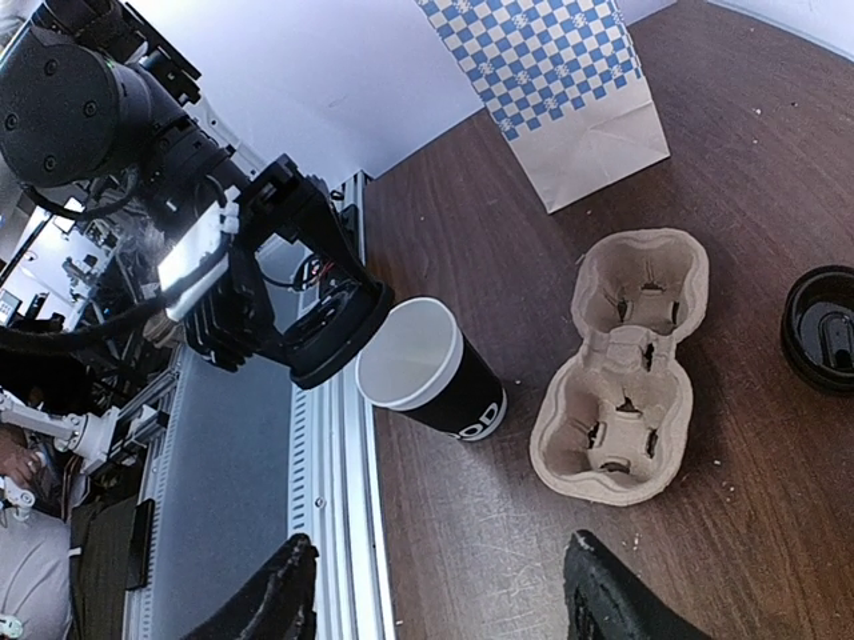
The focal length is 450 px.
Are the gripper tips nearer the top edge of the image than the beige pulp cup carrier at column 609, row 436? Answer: no
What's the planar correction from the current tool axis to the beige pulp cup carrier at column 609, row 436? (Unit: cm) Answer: 12.6 to the right and 11.6 down
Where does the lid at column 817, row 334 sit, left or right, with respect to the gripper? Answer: right
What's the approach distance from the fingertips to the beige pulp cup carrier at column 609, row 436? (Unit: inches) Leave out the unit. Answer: 7.2
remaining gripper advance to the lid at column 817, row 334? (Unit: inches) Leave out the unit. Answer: 5.7
